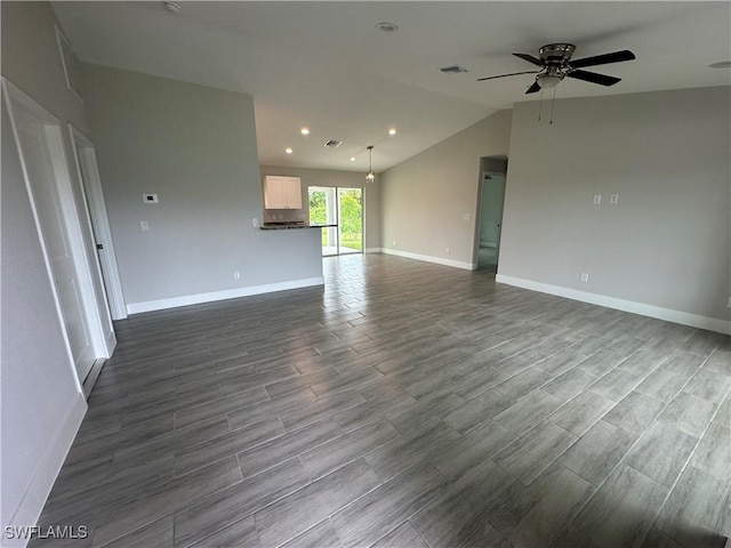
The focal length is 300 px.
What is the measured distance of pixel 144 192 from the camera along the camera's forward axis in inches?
157

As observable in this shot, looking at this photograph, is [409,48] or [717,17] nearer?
[717,17]

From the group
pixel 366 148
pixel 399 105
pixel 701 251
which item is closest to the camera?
pixel 701 251

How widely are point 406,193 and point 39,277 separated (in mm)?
7638

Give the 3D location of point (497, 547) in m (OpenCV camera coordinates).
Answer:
(0.58, 1.20, 1.31)

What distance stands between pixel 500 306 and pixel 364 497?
3.55 metres

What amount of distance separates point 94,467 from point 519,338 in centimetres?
367

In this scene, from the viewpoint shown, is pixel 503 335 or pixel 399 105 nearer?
pixel 503 335

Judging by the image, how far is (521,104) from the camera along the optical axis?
194 inches

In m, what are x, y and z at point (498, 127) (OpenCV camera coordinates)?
(2.61, -2.88, 5.84)

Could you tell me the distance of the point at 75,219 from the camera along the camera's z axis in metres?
2.70

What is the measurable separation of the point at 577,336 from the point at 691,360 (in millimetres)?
909

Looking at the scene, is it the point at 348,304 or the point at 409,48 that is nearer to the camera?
the point at 409,48

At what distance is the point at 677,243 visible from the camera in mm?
3691

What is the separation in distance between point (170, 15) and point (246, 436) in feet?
12.2

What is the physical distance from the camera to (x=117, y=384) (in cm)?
252

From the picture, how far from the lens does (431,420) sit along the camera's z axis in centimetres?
206

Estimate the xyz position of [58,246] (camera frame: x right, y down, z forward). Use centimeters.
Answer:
(-255, -23, 248)

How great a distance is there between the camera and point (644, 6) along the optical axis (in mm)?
2104

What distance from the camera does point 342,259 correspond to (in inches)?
332

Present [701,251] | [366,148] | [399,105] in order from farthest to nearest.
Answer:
[366,148]
[399,105]
[701,251]

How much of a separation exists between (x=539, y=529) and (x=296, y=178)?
309 inches

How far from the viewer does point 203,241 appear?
4.49 meters
